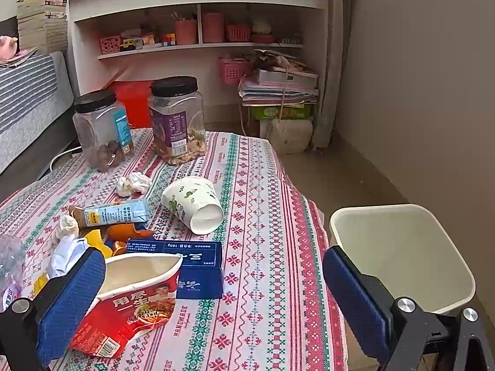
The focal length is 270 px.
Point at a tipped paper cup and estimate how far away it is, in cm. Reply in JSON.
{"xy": [195, 202], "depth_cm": 36.4}
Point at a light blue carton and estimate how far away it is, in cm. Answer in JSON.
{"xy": [116, 213], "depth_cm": 35.9}
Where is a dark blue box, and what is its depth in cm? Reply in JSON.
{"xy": [189, 267], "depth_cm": 26.4}
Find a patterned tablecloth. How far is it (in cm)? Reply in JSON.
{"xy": [237, 369], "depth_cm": 21.1}
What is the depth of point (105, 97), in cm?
48.2
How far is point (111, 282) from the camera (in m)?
0.213
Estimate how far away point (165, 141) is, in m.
0.531
